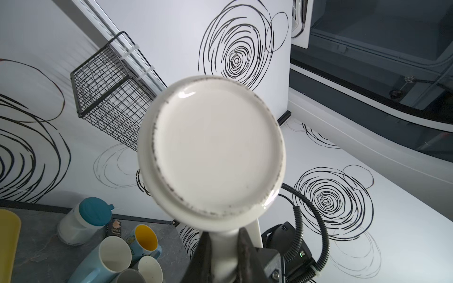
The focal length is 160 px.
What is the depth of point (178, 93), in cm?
7.7
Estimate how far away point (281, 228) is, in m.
0.260
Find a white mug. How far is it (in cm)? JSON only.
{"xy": [211, 154], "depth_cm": 7.4}
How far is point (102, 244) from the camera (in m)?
0.352
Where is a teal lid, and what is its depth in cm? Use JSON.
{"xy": [95, 210], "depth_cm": 41.8}
